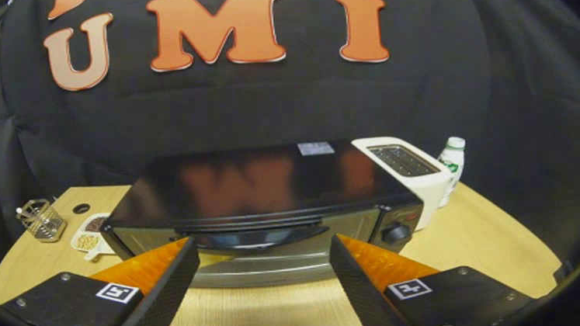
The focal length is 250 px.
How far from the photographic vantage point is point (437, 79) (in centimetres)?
70.2

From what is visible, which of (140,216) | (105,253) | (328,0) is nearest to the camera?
(140,216)

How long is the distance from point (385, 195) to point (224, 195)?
0.19m

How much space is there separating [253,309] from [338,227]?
0.20m

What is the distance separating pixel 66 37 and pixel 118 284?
33.08 inches

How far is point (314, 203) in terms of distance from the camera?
272mm

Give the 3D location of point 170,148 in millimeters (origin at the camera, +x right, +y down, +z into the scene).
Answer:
(-350, -47, 688)

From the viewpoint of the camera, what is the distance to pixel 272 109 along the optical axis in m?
0.68

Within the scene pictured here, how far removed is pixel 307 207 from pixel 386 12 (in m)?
0.68

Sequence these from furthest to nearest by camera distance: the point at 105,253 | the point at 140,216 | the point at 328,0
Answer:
1. the point at 328,0
2. the point at 105,253
3. the point at 140,216

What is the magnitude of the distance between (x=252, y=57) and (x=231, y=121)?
0.679 ft

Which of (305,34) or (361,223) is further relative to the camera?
(305,34)

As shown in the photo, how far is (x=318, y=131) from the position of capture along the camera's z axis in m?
0.73

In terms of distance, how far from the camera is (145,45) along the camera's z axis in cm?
52.3

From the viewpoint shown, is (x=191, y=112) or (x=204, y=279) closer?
(x=204, y=279)

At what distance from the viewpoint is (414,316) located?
65mm

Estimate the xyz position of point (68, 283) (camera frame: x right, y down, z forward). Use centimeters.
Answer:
(-8.9, 6.0, 6.2)

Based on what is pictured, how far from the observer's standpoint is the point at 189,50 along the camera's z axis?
0.56 metres

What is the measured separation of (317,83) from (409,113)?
33.4cm

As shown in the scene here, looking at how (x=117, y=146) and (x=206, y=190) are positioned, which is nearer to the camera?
(x=206, y=190)

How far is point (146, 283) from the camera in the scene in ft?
0.29

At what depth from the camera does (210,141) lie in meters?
0.70

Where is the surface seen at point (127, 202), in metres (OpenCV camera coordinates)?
(-0.194, 0.058, 0.260)
